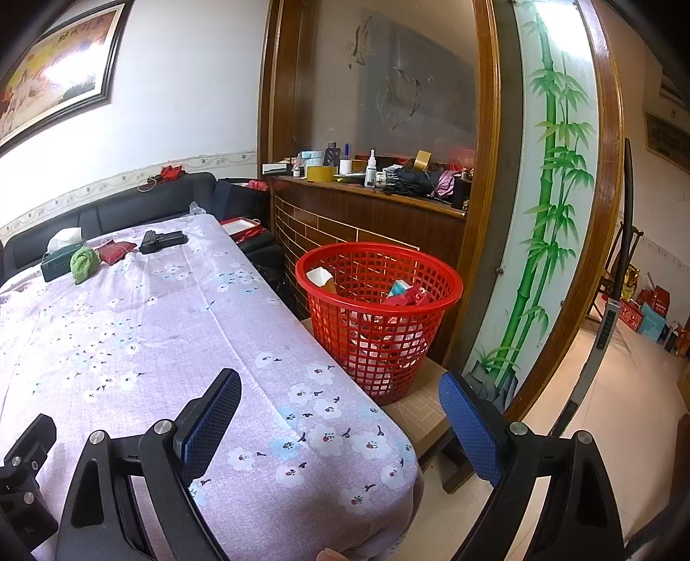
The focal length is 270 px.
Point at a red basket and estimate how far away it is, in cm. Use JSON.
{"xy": [378, 315], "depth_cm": 24.3}
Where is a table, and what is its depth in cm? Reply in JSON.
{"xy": [181, 345], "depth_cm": 23.7}
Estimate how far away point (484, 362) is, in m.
0.676
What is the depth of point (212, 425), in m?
0.077
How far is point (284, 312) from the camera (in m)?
0.305
